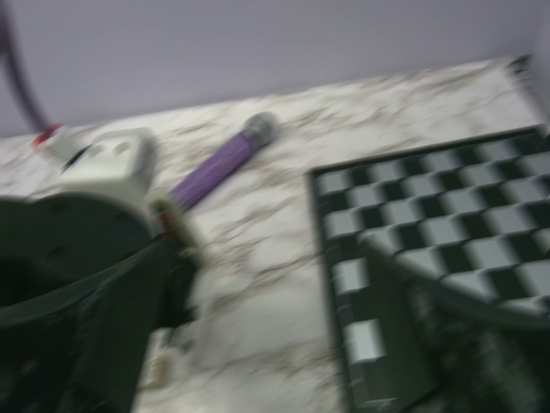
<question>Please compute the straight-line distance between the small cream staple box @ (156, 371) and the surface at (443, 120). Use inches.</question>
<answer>20.7 inches</answer>
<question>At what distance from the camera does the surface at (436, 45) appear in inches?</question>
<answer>23.3 inches</answer>
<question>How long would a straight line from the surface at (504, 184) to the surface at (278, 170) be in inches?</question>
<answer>12.0 inches</answer>
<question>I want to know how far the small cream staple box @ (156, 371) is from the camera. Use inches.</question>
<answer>13.9 inches</answer>
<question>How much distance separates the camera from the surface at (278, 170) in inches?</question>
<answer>21.0 inches</answer>
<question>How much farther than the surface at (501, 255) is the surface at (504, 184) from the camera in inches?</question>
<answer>2.1 inches</answer>
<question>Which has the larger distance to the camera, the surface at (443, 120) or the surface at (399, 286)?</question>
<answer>the surface at (443, 120)</answer>
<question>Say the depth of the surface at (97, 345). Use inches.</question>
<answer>3.6 inches</answer>
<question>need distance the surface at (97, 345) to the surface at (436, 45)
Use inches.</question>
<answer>26.9 inches</answer>
